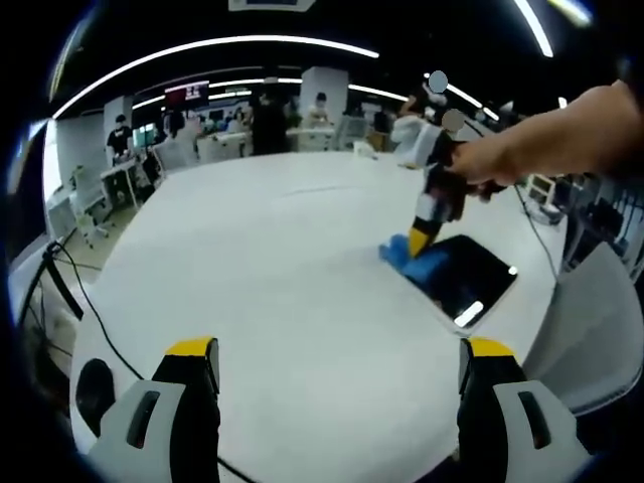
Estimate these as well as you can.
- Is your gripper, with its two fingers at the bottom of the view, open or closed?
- Open
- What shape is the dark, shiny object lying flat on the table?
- Rectangular with rounded corners
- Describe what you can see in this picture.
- A wide-angle view across a large white table in a busy office, where an arm reaches in from the right holding a yellow-tipped gripper to a blue cloth beside a flat, dark, shiny object.
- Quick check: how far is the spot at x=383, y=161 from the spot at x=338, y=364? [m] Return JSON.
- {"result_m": 1.054}
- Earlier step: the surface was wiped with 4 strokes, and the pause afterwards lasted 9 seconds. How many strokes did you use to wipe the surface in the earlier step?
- The surface was wiped with 4 strokes.
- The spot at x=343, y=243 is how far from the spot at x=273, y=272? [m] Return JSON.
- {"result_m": 0.131}
